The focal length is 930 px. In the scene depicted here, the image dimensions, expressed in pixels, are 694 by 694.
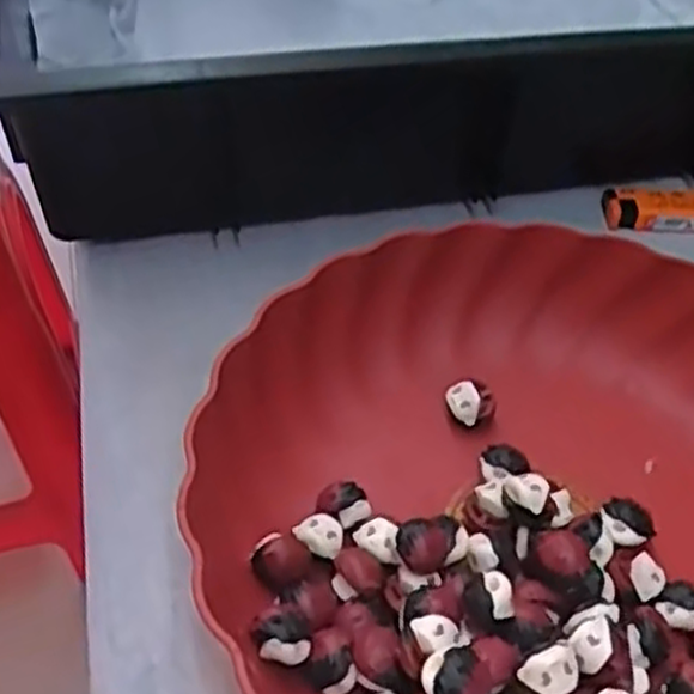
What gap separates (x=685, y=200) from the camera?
1.572 ft

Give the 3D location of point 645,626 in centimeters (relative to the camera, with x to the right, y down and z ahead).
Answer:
(9.9, 9.2, 30.1)

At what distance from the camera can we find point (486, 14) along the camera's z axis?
0.56m

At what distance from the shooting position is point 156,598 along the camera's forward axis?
1.055 ft

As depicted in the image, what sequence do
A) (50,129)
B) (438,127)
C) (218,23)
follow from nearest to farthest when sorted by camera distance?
(50,129)
(438,127)
(218,23)

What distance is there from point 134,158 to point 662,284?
0.765 feet

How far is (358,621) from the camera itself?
29.9cm

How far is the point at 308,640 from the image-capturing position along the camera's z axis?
0.29m

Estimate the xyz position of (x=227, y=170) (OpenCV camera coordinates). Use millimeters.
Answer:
(-54, -81, 432)

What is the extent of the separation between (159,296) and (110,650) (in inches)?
7.01

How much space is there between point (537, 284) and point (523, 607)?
154 mm

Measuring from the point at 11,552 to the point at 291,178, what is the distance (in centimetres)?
82.9

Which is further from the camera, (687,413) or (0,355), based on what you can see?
(0,355)

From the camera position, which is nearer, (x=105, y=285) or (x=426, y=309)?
(x=426, y=309)

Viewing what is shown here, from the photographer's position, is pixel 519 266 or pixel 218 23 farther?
pixel 218 23

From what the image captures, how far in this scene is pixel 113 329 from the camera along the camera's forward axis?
0.42 metres

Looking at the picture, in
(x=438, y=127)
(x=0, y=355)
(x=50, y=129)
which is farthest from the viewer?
(x=0, y=355)

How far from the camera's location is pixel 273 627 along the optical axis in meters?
0.28

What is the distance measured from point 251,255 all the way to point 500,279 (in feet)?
0.41

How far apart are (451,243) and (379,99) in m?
0.07

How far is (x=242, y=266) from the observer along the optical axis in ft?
1.47

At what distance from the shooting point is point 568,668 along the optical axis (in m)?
0.27

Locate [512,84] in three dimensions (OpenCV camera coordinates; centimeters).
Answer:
(7.5, -11.9, 42.1)
